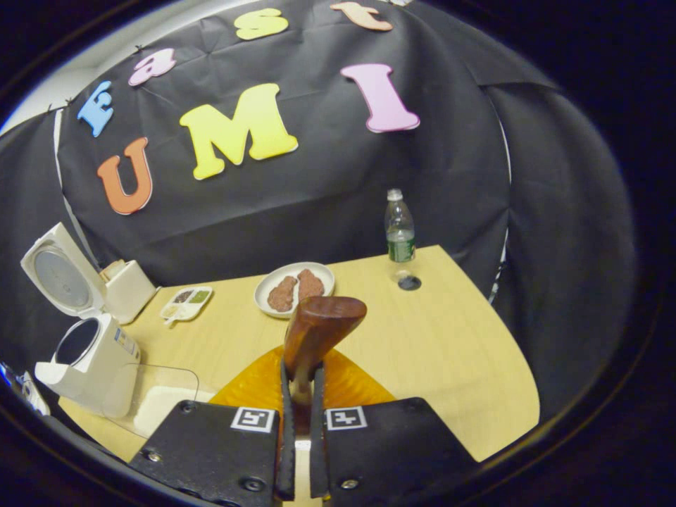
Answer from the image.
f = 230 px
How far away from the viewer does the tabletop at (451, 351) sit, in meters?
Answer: About 0.300 m
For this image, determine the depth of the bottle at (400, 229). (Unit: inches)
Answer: About 17.6 in
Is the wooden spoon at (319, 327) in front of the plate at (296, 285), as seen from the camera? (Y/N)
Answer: Y
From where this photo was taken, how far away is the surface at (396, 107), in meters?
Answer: About 0.539 m
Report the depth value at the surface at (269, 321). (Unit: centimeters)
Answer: About 45.7 cm
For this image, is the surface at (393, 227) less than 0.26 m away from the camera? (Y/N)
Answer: N
